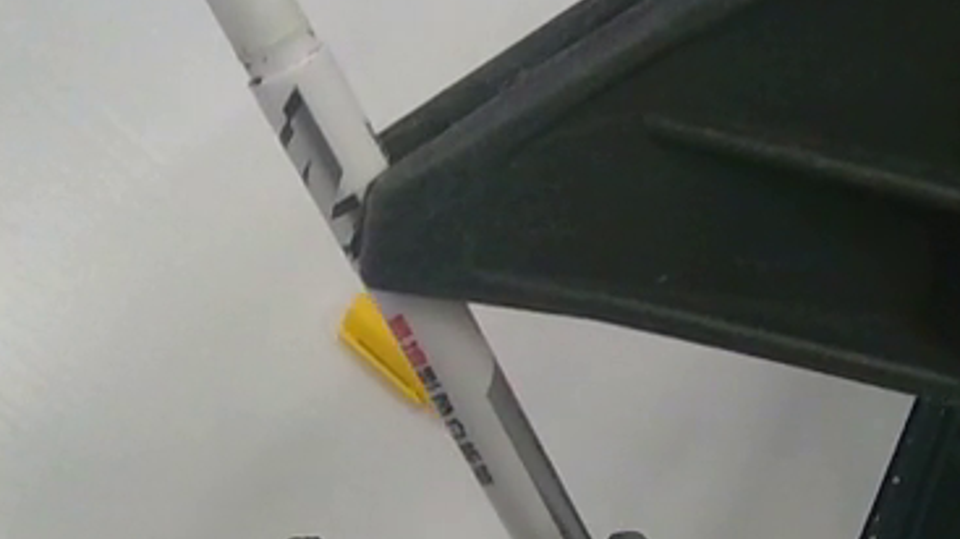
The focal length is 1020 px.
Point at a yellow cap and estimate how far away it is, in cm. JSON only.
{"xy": [359, 336], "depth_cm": 29.4}
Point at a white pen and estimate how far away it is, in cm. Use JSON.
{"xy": [307, 100], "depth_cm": 10.9}
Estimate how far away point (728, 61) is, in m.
0.112
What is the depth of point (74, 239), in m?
0.268
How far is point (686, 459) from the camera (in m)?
0.341
